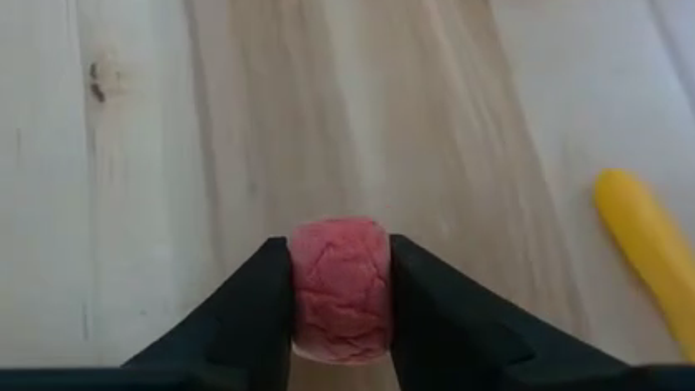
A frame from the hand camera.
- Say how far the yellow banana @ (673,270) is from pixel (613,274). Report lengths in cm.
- 1.2 centimeters.
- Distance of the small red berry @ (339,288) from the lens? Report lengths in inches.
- 3.7 inches.
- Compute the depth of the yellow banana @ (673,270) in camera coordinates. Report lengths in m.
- 0.124 meters.
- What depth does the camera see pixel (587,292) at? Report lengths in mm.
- 128 millimeters.
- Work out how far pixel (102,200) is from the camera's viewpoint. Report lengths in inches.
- 4.6 inches.
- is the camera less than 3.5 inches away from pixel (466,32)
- No.
